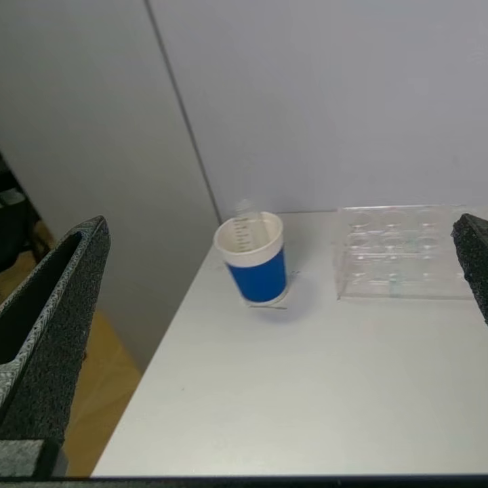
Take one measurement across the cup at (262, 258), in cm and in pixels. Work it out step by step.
Real span ≈ 6.7 cm
Edge pixels: (227, 266), (283, 254)
Span in pixels = √((283 - 227)² + (266 - 254)²) = 57 px
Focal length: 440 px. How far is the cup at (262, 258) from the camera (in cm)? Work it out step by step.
Distance from the camera = focal length · real span / span in pixels = 440 · 6.7 / 57 = 51.7 cm
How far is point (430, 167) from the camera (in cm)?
56.3
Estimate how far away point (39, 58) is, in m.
0.623
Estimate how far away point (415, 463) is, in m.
0.357
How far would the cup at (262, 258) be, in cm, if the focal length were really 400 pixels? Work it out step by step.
Distance from the camera = focal length · real span / span in pixels = 400 · 6.7 / 57 = 47.0 cm
